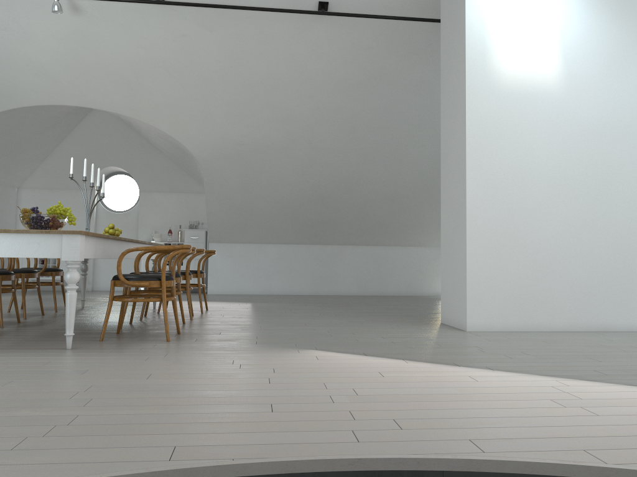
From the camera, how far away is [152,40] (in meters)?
6.73

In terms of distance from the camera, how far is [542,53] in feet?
17.3

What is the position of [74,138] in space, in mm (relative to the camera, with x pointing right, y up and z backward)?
(-4211, 1447, -9509)

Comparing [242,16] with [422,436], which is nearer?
[422,436]

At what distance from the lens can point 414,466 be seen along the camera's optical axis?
174 cm

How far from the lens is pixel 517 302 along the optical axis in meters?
5.07

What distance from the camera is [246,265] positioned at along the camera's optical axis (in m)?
9.86

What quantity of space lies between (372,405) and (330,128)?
19.6ft

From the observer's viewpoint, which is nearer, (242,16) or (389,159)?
(242,16)

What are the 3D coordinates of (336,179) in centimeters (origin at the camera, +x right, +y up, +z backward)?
(28, 67, -876)

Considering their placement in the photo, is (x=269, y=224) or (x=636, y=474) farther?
(x=269, y=224)

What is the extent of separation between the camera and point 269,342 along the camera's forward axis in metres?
4.14

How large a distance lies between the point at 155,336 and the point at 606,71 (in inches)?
189

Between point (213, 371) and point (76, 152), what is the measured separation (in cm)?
790

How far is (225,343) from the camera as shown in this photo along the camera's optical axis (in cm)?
408

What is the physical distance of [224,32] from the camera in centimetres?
671

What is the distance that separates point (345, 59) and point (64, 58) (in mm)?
3513

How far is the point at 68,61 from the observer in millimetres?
6884

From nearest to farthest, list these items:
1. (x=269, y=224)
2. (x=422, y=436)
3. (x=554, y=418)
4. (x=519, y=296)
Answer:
1. (x=422, y=436)
2. (x=554, y=418)
3. (x=519, y=296)
4. (x=269, y=224)

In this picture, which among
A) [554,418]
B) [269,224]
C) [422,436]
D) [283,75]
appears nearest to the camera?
[422,436]

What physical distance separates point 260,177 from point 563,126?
4694 mm

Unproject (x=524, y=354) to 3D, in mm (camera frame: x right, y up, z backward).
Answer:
(1407, -907, -3774)

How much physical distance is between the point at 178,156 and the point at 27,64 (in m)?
2.75
